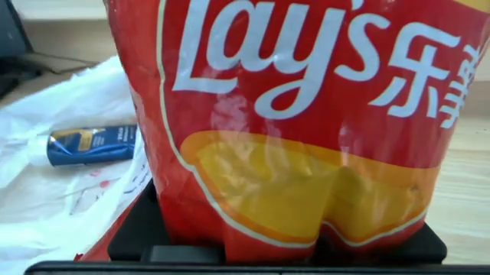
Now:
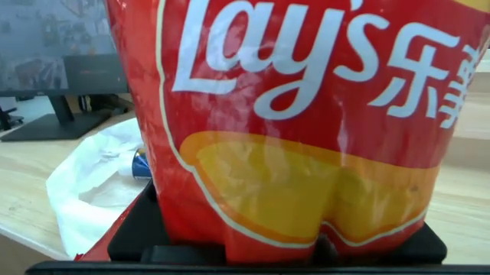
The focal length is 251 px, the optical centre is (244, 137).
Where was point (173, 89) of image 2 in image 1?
moved
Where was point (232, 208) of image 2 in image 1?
moved
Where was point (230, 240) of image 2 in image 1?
moved
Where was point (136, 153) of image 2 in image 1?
[50, 138]
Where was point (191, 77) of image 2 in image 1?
moved
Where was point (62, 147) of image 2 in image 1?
out of view
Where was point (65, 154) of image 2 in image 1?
out of view
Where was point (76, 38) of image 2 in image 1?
out of view
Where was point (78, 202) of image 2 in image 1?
out of view
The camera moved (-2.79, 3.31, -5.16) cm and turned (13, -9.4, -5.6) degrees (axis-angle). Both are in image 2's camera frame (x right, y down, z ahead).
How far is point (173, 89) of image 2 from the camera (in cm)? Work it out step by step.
Same point in image 1: it moved, so can't triangulate
Estimated depth ≈ 5.5 cm
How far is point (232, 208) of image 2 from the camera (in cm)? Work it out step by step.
Same point in image 1: it moved, so can't triangulate
Estimated depth ≈ 5.8 cm
